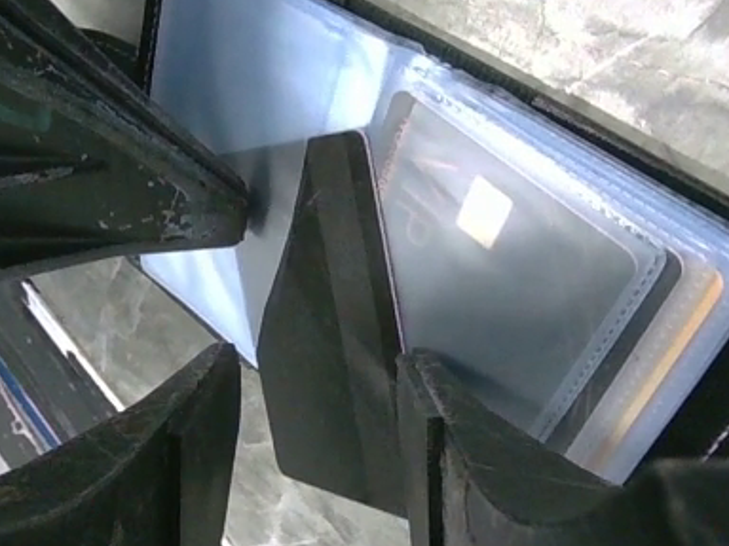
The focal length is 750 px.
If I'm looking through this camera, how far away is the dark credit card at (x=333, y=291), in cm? ~16 cm.
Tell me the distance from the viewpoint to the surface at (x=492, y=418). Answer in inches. ~4 in.
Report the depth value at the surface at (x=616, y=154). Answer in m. ~0.12 m.
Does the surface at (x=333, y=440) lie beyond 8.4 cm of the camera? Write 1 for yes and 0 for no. 1
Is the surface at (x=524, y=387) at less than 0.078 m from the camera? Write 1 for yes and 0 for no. 0
